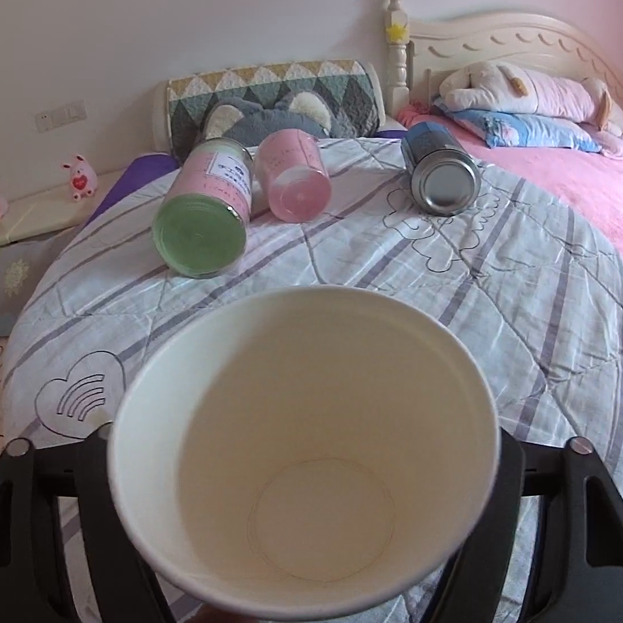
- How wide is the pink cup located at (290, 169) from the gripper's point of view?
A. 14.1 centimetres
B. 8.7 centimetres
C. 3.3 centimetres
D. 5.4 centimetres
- D
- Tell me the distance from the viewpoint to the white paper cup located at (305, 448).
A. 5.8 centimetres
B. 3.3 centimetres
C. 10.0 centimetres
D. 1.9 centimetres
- C
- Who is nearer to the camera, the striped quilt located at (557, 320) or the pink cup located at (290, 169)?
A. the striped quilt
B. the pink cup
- A
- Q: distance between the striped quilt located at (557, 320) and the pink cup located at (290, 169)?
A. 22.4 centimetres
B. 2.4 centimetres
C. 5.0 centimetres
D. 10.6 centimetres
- A
